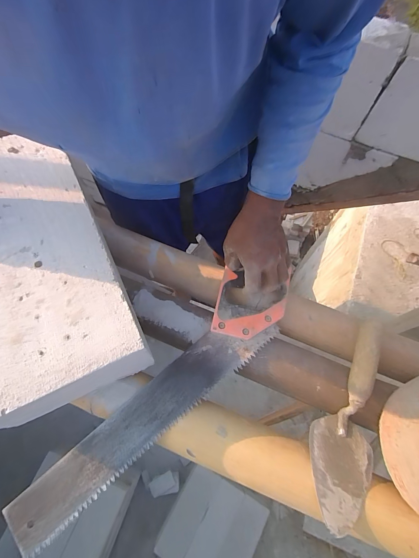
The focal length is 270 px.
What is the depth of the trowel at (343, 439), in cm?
39.3
